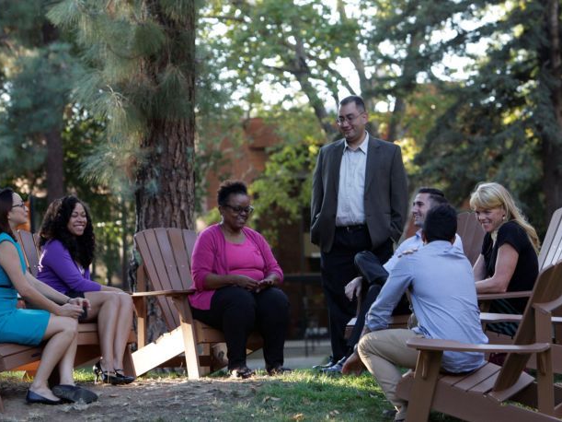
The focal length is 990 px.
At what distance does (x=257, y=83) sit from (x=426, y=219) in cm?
1668

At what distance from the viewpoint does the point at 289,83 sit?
2206cm

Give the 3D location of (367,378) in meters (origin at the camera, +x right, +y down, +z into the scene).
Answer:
(0.57, 1.10, 6.54)

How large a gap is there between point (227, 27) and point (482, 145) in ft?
24.5

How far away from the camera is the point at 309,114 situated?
2390 cm

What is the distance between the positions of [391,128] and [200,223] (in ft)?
22.8

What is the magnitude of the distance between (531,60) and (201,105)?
10.2 meters

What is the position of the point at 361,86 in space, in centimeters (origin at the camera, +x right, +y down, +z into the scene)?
(161, -250, 1995)

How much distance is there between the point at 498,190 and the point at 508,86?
11.8 m

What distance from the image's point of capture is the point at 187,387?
623cm

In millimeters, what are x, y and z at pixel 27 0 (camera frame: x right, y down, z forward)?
(-4370, -3619, 17157)

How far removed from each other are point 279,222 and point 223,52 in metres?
7.17

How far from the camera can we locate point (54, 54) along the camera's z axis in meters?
16.8

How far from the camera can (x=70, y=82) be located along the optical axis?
16.1 m

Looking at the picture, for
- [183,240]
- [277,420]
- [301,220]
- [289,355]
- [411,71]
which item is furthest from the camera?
[301,220]

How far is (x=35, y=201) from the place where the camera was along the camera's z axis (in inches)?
756

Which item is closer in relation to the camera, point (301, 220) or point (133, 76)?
point (133, 76)

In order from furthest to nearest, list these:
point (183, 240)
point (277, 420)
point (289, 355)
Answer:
point (289, 355) > point (183, 240) > point (277, 420)

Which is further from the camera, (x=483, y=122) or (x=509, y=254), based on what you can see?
(x=483, y=122)

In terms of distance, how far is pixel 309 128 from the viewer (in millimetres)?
23744

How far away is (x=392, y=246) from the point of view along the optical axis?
7.01 m

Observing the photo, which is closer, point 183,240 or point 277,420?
point 277,420

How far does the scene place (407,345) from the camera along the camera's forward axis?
4529 mm
